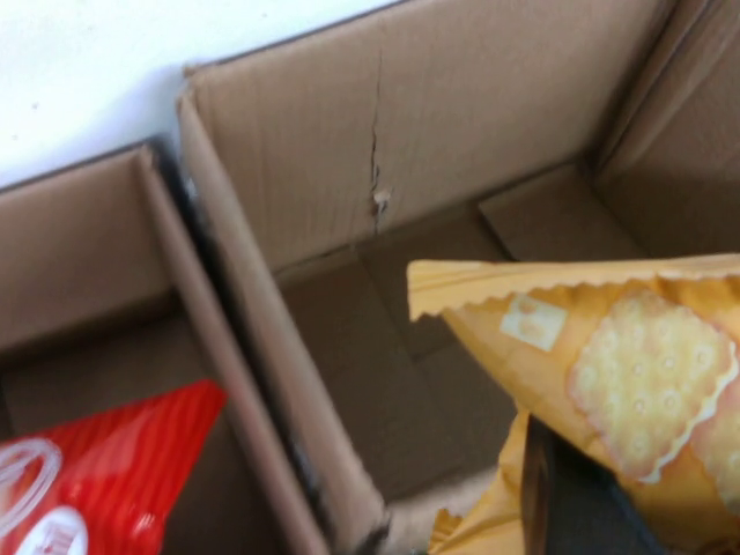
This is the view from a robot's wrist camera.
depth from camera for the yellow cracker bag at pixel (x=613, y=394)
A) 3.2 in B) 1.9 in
A)
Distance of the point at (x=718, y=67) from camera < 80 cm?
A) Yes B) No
A)
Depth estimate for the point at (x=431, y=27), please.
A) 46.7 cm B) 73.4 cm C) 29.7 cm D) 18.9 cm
C)
